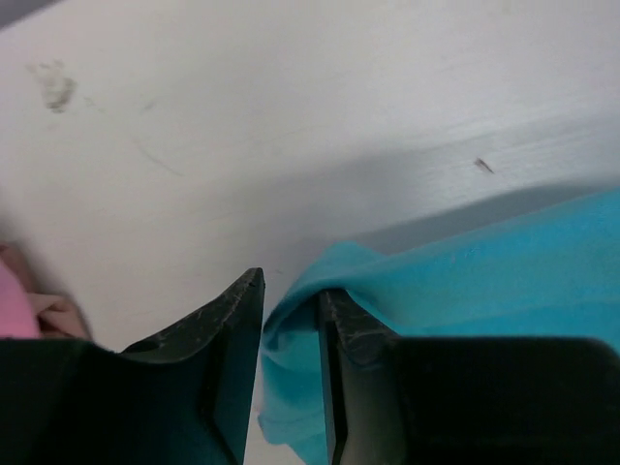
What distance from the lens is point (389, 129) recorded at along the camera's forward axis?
0.20m

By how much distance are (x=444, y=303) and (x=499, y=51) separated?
0.412ft

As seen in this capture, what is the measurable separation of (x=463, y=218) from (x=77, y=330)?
0.853 feet

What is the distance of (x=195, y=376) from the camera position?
0.199 ft

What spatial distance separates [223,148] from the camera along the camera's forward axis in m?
0.22

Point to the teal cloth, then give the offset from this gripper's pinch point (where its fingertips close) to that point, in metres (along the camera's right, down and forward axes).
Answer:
(465,272), offset (0.077, -0.001, 0.018)

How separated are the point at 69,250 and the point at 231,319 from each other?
0.711ft

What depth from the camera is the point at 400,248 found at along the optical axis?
208 millimetres

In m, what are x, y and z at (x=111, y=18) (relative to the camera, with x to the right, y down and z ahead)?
(-0.115, -0.131, 0.227)

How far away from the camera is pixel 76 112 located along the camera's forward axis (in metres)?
0.24

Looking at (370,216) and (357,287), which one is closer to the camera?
(357,287)

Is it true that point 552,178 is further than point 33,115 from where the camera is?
No

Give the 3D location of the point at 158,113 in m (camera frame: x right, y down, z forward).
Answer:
(-0.087, -0.074, 0.229)

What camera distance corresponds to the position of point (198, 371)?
0.06 m

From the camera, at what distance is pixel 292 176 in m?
0.22

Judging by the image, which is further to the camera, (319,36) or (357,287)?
(319,36)

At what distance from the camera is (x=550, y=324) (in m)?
0.18

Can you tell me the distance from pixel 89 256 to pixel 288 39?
0.617 feet
